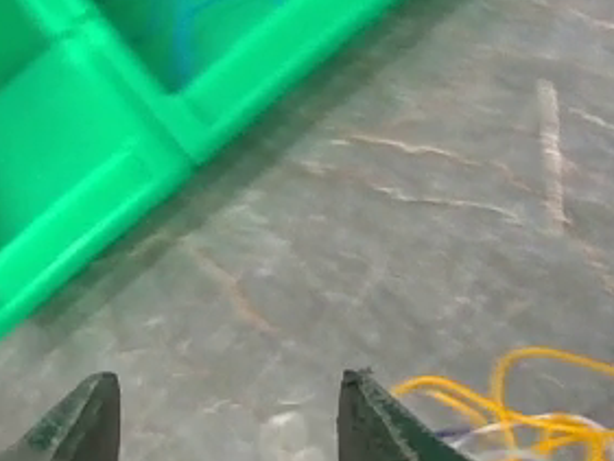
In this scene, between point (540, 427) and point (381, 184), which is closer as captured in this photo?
point (540, 427)

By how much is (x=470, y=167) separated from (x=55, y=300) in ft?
0.649

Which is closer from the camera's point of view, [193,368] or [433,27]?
[193,368]

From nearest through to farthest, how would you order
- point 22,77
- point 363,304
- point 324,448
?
point 324,448
point 363,304
point 22,77

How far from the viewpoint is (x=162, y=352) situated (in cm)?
36.0

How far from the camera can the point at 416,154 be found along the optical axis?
1.188 feet

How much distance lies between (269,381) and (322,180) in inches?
3.59

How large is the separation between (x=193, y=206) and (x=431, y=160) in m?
0.109

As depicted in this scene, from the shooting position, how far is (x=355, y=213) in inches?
14.14

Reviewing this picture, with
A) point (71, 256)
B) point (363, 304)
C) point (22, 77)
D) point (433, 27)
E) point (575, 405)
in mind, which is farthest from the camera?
point (22, 77)

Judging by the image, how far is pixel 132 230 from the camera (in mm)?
398

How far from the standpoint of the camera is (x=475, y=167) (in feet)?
1.146

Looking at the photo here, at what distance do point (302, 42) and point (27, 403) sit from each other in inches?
7.85

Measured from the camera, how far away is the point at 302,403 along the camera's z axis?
328mm

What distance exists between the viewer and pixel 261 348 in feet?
1.133

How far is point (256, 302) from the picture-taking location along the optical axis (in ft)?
1.167

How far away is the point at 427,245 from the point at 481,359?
5.2cm

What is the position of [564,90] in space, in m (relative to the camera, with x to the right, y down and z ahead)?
(0.101, -0.055, 0.351)

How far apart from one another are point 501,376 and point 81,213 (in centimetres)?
18.3

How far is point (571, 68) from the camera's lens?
355mm

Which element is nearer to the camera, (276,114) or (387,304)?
(387,304)

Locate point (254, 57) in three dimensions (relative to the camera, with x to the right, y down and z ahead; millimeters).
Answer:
(-22, -71, 360)

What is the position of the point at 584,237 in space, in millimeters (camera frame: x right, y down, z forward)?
(100, 3, 320)
